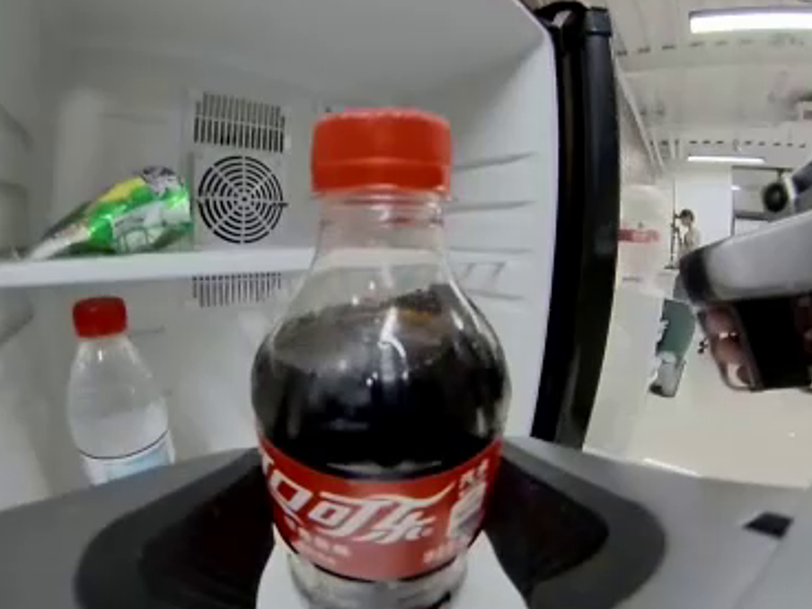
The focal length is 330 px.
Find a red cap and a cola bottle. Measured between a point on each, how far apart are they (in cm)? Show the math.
Red cap: at (367, 146), depth ≈ 7.7 cm
Cola bottle: at (380, 393), depth ≈ 7.0 cm
Difference across the image ≈ 5.7 cm
Depth difference = 7.7 - 7.0 = 0.7 cm
Distance = √(difference across the image² + depth difference²) = √(5.7² + 0.7²) = 5.7 cm
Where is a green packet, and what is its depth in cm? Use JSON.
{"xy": [146, 212], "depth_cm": 15.4}
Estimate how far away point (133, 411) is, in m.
0.163
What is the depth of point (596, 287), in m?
0.240
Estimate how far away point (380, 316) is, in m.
0.078
